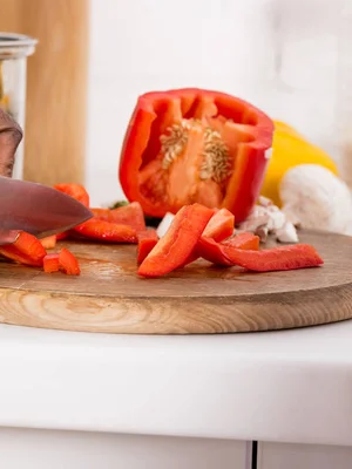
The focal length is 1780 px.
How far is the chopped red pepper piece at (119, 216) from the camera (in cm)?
114.1
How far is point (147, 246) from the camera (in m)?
1.04
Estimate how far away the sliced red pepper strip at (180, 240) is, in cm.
101.5
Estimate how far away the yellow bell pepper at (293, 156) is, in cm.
128.1
